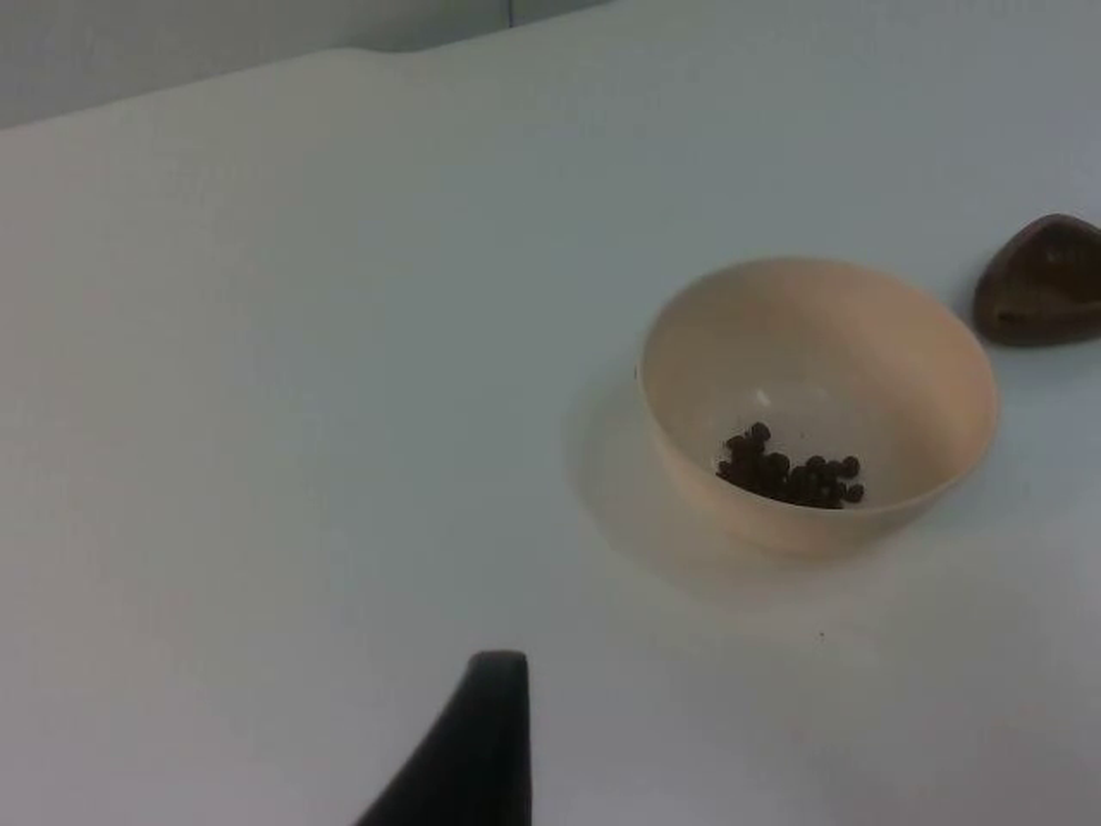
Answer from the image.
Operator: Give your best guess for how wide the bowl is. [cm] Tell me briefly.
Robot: Maybe 14.5 cm.
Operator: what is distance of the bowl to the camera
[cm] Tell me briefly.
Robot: 50.3 cm or so.
